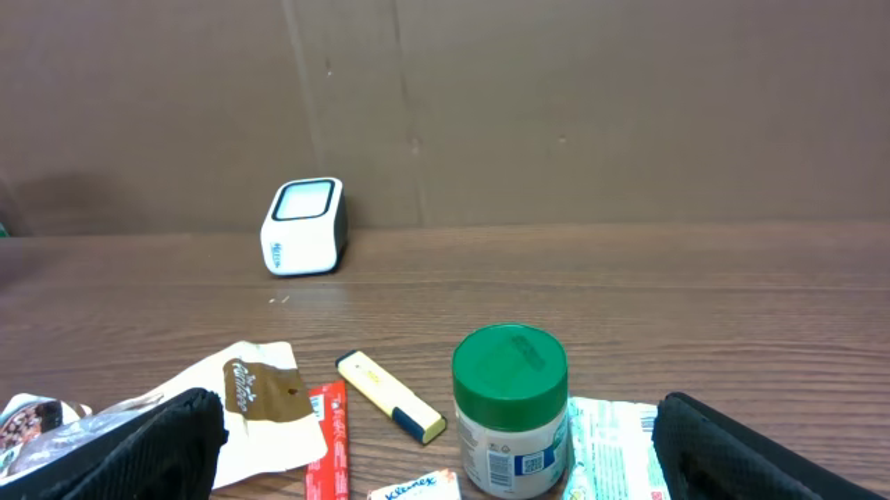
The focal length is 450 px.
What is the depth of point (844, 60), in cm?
47.5
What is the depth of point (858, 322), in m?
0.372
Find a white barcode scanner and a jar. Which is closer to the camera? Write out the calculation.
White barcode scanner: pixel (303, 227), depth: about 53.2 cm
Jar: pixel (508, 361), depth: about 25.1 cm
Depths: 25.1 < 53.2
Closer to the camera: jar
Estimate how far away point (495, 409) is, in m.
0.229
